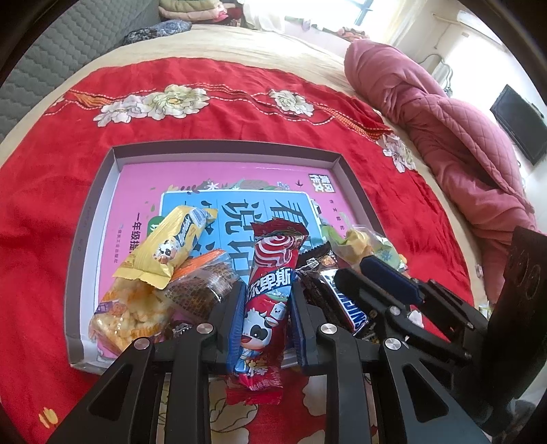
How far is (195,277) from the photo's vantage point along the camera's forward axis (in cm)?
12.8

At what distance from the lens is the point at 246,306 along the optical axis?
4.18 inches

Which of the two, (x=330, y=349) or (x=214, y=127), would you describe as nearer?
(x=330, y=349)

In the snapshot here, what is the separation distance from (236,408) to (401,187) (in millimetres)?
409

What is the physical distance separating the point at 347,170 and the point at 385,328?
0.221 meters

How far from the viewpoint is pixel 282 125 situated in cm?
30.5

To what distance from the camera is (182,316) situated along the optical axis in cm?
12.2

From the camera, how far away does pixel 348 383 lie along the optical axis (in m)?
0.050

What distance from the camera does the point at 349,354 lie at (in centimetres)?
6.2

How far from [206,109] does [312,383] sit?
14.72 inches

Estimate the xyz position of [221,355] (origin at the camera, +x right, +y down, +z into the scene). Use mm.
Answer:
(-18, 46, 69)

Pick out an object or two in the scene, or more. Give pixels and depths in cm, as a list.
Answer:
- red candy pack (270, 290): 10.6 cm
- tray (103, 191): 16.6 cm

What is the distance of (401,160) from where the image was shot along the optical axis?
0.406 metres

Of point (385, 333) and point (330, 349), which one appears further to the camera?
point (385, 333)

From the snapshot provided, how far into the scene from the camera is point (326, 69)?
670mm

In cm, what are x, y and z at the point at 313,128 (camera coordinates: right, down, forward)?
(7.6, -18.3, 32.7)

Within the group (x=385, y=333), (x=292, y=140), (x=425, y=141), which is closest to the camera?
(x=385, y=333)

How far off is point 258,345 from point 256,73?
547mm
